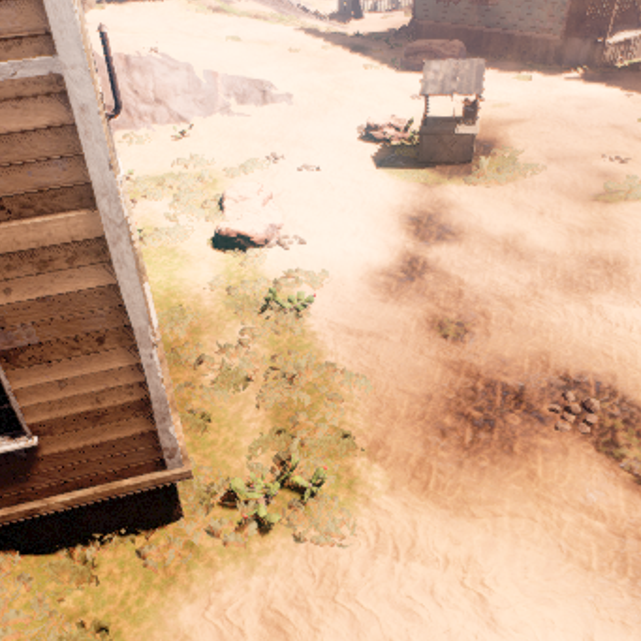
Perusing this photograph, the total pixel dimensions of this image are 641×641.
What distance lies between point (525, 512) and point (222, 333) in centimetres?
577

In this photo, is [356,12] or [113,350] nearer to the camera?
[113,350]

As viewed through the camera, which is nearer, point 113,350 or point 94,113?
point 94,113

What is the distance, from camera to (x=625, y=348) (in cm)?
989

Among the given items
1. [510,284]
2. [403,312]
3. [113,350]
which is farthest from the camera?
[510,284]

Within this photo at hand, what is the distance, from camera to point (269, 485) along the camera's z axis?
7.34 m

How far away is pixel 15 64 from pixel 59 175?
755 millimetres

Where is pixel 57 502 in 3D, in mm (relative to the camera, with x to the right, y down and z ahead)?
(-2804, 1945, 6003)

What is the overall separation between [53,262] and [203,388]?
4516 mm

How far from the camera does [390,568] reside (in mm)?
6459

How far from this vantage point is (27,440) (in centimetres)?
559

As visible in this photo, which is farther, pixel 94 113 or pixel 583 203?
pixel 583 203

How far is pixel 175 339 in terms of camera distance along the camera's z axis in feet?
34.3

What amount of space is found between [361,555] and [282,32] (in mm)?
28244

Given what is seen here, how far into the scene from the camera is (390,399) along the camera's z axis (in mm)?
8944

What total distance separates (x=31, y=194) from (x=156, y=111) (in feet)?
58.5

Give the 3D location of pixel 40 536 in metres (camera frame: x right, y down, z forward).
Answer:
(-3.23, 2.49, 6.44)

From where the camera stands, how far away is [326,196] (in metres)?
15.7

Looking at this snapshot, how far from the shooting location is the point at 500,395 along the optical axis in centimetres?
899

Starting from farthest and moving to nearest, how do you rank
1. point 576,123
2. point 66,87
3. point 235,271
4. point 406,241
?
1. point 576,123
2. point 406,241
3. point 235,271
4. point 66,87

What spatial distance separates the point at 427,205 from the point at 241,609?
11.1 meters

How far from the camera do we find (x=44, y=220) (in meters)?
4.71

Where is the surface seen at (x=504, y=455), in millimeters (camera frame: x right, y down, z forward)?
(2405, 1823, 7938)
